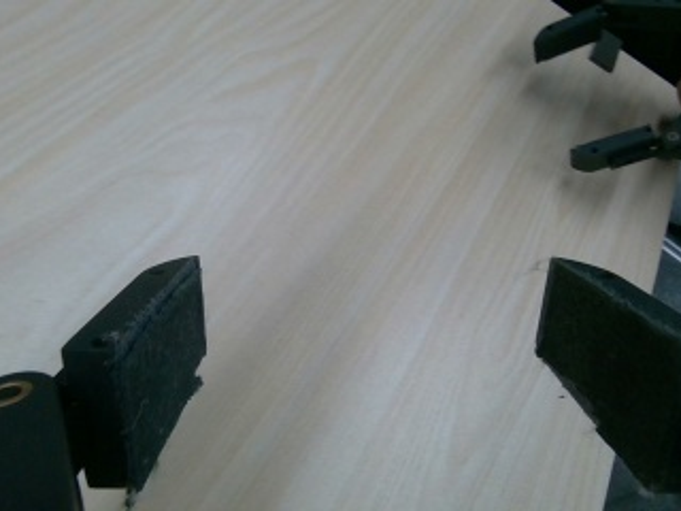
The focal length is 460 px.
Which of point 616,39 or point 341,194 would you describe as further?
point 616,39

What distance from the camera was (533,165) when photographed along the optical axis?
0.288m

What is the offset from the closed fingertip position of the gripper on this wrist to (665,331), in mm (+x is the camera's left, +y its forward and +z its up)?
(-40, -46, -4)

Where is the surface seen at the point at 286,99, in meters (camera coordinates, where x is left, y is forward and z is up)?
(0.030, 0.250, 0.085)

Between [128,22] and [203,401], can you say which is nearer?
[203,401]

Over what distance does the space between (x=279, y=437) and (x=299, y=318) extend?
4.9cm

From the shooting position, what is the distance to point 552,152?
29.9 cm

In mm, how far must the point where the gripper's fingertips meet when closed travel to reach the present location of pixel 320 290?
95

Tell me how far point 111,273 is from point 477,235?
0.179 meters

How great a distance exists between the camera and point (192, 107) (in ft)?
0.749

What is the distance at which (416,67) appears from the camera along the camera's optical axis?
0.295 m

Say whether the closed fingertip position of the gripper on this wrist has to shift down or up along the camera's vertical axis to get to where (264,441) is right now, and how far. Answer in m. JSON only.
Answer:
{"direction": "down", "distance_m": 0.063}

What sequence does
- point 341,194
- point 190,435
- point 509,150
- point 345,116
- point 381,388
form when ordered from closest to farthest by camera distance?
1. point 190,435
2. point 381,388
3. point 341,194
4. point 345,116
5. point 509,150

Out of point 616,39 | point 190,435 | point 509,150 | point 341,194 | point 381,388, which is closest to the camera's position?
point 190,435

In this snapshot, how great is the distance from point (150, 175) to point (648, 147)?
10.38 inches

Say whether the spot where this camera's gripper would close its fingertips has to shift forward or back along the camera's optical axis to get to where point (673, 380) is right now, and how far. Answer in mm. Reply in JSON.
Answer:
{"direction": "back", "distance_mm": 48}

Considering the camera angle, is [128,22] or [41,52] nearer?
[41,52]

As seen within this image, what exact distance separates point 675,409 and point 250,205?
180mm

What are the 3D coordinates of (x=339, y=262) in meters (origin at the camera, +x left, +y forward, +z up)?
(0.001, 0.216, -0.003)

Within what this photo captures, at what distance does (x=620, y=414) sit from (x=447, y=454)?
13.1 cm

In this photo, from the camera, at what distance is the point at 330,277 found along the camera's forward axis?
0.695 ft

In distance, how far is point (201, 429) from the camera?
169 millimetres

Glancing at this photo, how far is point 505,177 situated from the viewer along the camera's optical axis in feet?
0.905

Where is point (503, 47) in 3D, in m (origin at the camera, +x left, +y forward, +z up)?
(-0.117, 0.333, 0.149)

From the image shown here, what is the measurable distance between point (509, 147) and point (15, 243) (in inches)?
10.41

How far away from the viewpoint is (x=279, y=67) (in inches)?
10.18

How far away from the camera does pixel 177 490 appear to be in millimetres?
160
